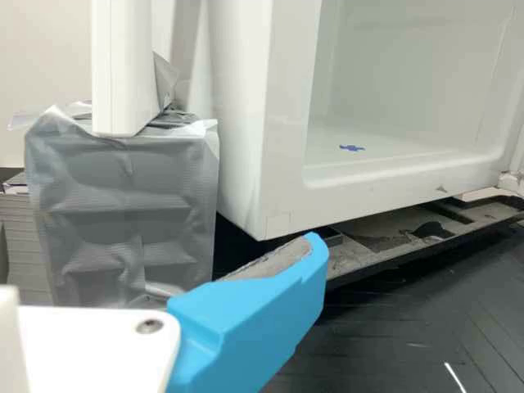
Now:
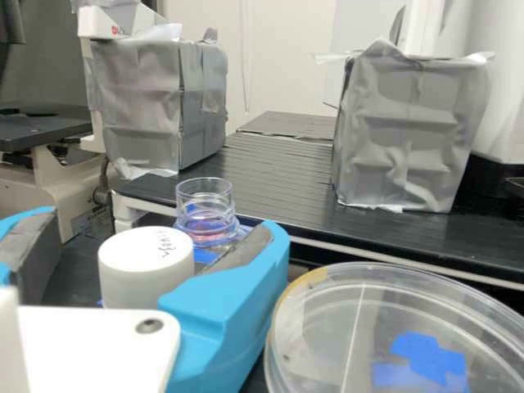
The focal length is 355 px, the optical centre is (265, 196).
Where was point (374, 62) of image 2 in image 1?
[52, 142]
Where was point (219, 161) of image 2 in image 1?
out of view
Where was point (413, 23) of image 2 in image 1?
[96, 89]
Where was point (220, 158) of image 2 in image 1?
out of view
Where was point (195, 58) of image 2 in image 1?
out of view
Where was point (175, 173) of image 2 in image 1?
out of view
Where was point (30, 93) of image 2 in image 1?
out of view
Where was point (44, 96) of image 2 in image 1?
out of view
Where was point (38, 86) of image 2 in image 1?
out of view
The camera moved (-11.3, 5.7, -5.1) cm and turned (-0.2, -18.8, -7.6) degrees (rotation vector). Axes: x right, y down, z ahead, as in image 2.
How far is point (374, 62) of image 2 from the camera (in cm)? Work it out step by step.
Match in image 1: (52, 142)
Lens distortion: small
Corrected for the turn = (52, 142) rotated by (0.2, 18.8, 7.6) degrees = (196, 130)
Parallax in x = 196 - 374 = -178 px
Pixels from centre = 196 - 265 = -69 px
Depth = (focal length * move right - pixels from centre * move ahead) / parallax = (355 * (-11.3) - (-69) * (-5.1)) / (-178) = (-4011.5 - 351.9) / (-178) = -4363.4 / (-178) = 24.5 cm
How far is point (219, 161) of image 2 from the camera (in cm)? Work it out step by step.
Match in image 1: out of view, so can't triangulate
Depth by eye: about 38.4 cm
